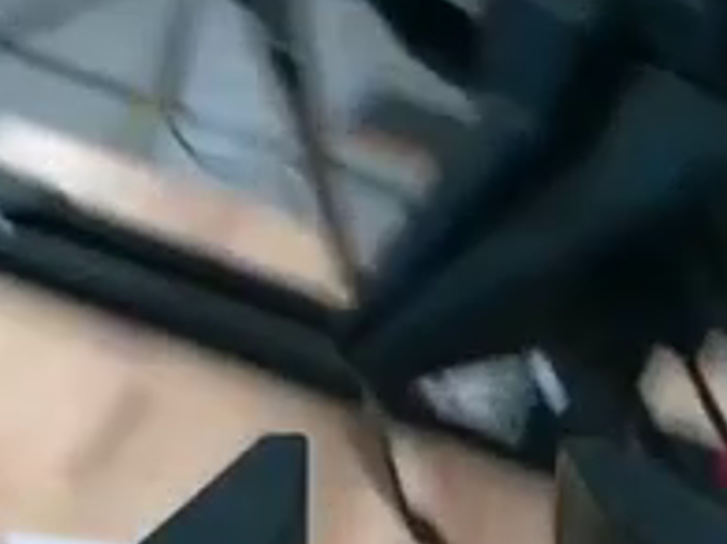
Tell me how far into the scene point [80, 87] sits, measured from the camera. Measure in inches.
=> Approx. 117.2 inches.
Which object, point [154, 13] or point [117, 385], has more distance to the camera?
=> Point [154, 13].
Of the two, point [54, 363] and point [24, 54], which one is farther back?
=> Point [24, 54].
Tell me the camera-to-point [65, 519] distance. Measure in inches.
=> Approx. 19.9 inches.
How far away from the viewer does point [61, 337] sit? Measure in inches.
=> Approx. 24.2 inches.
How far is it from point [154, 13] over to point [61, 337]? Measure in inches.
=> Approx. 122.2 inches.
